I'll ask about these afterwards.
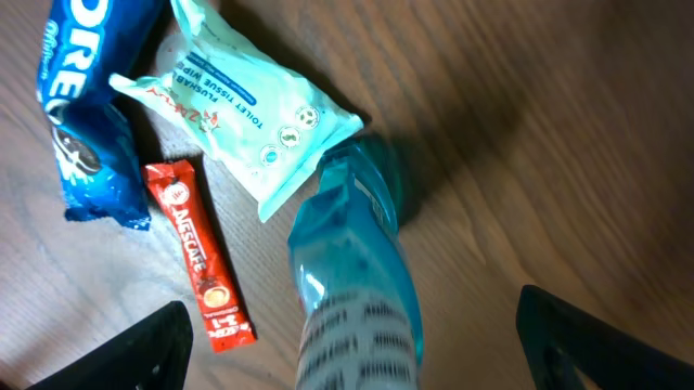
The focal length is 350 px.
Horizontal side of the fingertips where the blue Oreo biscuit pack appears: left
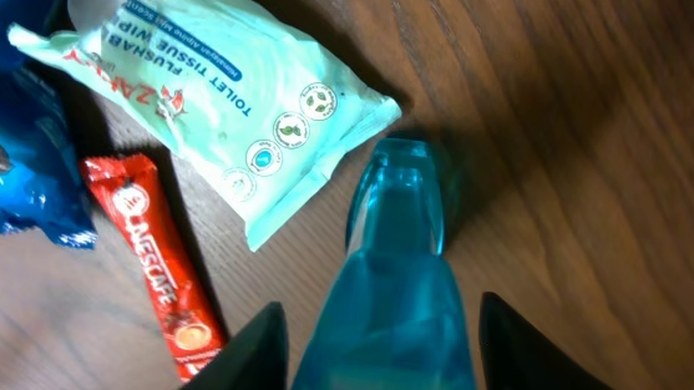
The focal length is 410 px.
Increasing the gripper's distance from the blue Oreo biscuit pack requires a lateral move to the right.
